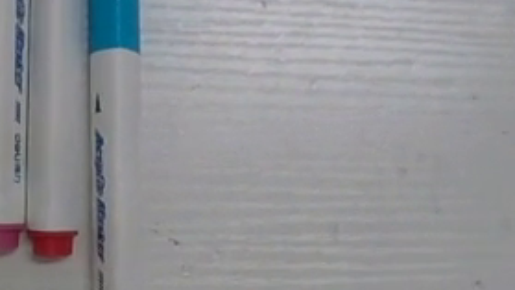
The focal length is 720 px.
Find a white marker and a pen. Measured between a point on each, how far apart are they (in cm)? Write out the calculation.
White marker: pixel (113, 13), depth ≈ 17.8 cm
Pen: pixel (56, 207), depth ≈ 17.8 cm
Gap across the image ≈ 5.0 cm
Depth gap = 17.8 − 17.8 = 0.0 cm
Distance = √(gap across the image² + depth gap²) = √(5.0² + 0.0²) = 5.0 cm
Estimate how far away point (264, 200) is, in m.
0.195
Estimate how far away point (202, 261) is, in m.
0.194
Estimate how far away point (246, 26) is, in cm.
19.1
